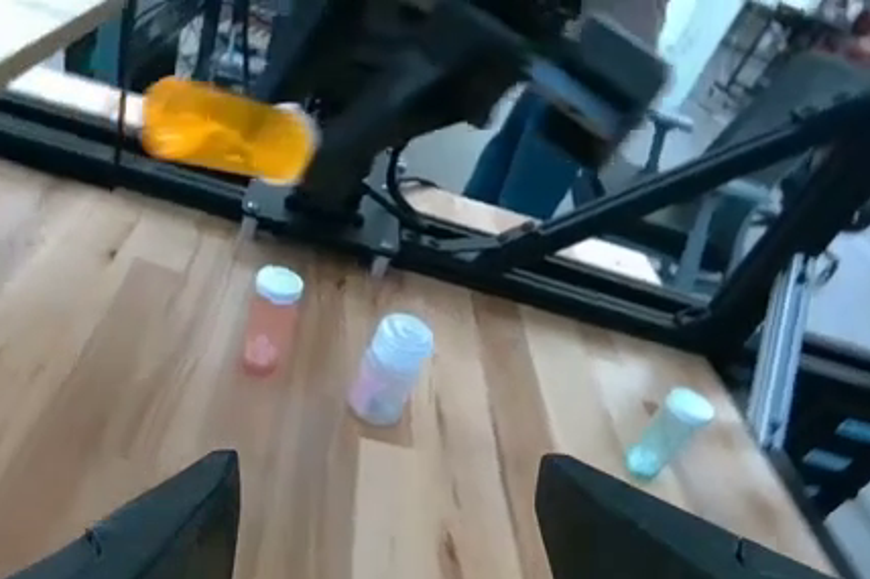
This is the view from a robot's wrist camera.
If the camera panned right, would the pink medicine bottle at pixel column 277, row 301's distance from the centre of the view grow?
yes
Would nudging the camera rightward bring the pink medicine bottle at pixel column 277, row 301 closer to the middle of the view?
no
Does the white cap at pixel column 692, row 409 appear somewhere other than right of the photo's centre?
no
